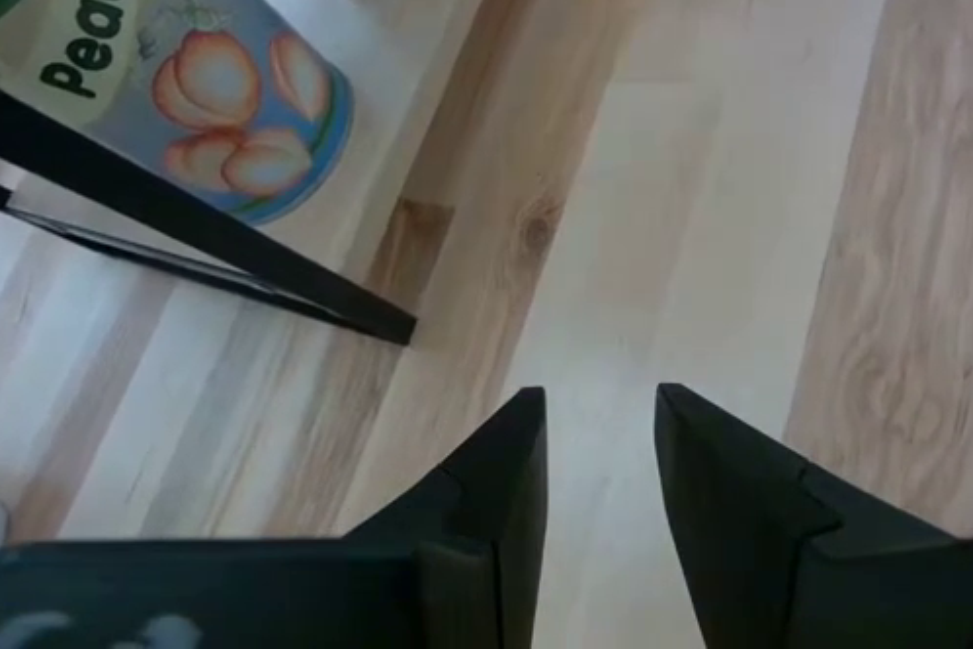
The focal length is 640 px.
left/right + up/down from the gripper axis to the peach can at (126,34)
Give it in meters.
0.107m to the left / 0.065m up
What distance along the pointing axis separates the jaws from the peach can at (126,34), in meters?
0.061m
